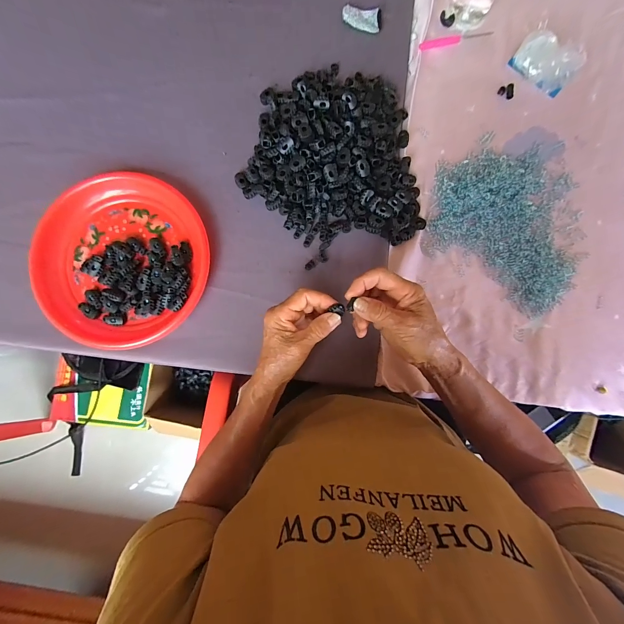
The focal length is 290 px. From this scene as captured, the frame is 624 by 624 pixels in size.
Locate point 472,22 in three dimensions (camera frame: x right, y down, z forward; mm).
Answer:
(241, -435, 440)

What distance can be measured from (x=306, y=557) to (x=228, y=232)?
1.193 feet

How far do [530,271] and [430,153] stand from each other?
21.5cm

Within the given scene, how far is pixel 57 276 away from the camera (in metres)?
0.395

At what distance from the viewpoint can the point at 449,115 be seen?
16.91 inches

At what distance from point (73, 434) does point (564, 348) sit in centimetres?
126.6

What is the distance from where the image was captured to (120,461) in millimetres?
1008

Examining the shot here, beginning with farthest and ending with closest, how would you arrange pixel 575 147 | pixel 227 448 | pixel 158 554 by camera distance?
1. pixel 575 147
2. pixel 227 448
3. pixel 158 554

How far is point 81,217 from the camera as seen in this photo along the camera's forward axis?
0.395 m

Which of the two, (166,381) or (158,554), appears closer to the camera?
(158,554)

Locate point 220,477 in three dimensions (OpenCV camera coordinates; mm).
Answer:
(-99, 179, 317)

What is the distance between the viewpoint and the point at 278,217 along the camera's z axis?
1.326 feet

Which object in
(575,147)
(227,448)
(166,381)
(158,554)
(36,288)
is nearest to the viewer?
(158,554)

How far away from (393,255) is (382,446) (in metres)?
0.247

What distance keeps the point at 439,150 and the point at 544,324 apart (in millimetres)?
287

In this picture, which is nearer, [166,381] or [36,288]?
[36,288]

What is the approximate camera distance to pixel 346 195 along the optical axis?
15.31 inches

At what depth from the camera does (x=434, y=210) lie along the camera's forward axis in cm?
40.8

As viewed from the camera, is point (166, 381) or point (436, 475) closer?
point (436, 475)

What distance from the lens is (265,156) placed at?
394mm

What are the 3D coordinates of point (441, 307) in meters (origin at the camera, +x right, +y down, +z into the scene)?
(0.181, -0.006, 0.409)

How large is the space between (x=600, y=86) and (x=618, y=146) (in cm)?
9.6

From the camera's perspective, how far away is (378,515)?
8.06 inches
